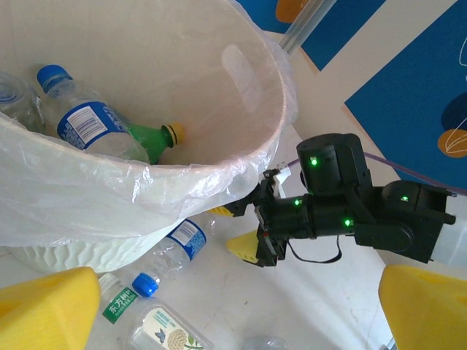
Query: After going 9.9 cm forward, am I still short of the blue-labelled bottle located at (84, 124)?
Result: Yes
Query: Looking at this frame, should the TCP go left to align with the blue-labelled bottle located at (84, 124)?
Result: Yes
